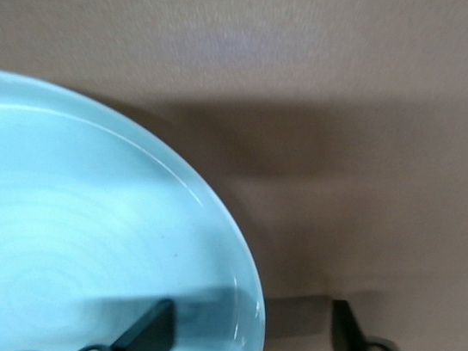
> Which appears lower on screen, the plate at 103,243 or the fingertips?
the fingertips
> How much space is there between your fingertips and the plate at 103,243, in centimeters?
7.7
